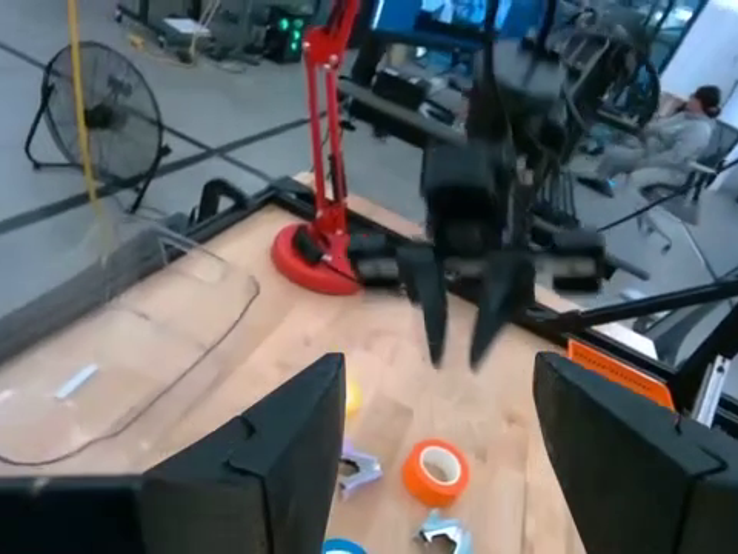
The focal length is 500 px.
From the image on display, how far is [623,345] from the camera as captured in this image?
2.596 ft

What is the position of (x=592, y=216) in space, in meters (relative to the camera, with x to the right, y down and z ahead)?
(0.545, -0.148, 1.185)

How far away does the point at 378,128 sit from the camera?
3.688ft

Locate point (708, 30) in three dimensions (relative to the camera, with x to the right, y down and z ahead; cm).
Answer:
(307.7, -224.1, 435.2)

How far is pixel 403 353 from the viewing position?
0.640 m

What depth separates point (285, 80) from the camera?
4612 millimetres

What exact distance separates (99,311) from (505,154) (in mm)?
442

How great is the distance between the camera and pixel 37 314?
0.477 metres

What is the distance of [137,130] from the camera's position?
2.190m

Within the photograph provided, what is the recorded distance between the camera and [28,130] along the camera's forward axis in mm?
2482

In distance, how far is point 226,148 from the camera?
3080 millimetres

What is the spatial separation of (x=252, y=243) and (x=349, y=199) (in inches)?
10.58

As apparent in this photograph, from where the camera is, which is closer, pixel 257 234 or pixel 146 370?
pixel 146 370

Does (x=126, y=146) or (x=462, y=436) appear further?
(x=126, y=146)

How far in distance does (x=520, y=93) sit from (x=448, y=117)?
0.807 metres

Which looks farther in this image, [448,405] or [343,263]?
[343,263]

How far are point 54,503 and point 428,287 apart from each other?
0.305m

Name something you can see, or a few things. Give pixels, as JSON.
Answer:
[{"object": "yellow roll", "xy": [351, 397]}]
